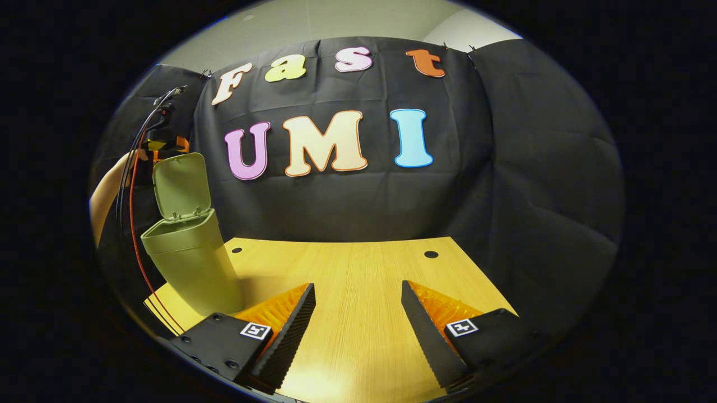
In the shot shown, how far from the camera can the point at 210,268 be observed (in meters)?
0.292

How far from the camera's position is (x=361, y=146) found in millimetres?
698

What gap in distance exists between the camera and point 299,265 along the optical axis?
0.607 metres

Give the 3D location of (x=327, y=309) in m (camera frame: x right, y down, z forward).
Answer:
(-0.064, 0.247, 0.392)

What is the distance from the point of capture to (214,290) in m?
0.291

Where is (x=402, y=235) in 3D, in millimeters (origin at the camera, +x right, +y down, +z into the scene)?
(216, 83, 797)

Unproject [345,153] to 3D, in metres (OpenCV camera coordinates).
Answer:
(-0.032, -0.305, 0.708)

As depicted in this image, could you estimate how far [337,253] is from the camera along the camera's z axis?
690mm

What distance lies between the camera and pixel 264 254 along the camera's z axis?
2.219 feet

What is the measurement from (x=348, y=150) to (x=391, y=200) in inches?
11.59

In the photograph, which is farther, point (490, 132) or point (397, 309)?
point (490, 132)

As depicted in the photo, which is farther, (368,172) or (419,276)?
(368,172)

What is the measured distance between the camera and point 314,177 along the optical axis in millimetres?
743

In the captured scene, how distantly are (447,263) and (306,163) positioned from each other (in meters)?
0.701

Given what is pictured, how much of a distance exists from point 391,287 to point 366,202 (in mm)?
414

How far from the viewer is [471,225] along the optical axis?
0.773 m

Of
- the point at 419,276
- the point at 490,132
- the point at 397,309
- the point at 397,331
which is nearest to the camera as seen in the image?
the point at 397,331

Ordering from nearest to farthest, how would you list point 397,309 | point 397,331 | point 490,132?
point 397,331 → point 397,309 → point 490,132

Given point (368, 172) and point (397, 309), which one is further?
point (368, 172)

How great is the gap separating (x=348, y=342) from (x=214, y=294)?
31.4cm

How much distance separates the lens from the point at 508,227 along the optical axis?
2.156 feet

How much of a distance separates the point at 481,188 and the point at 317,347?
3.065 feet

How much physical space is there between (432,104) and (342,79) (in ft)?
1.435
